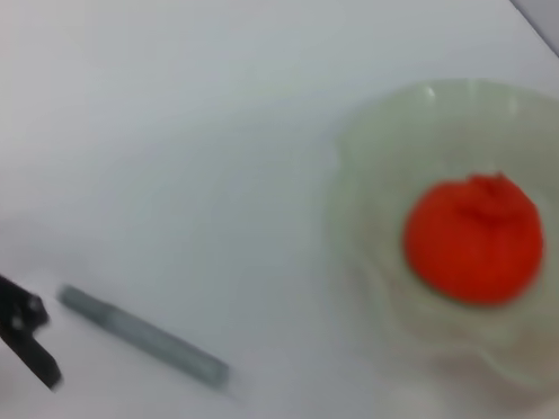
> 400 millimeters: is the point at (126, 208) farther than that from the camera? (yes/no)
Yes.
> Based on this photo, what's the distance between the point at (346, 178) and the point at (391, 100)? Reply in plain English.
The Euclidean distance from the point at (346, 178) to the point at (391, 100) measures 66 millimeters.
> Which is nearer to us in this shot, the point at (283, 187) or the point at (87, 355)? Reply in plain English.
Comparing the point at (283, 187) and the point at (87, 355), the smaller distance from the camera belongs to the point at (87, 355).
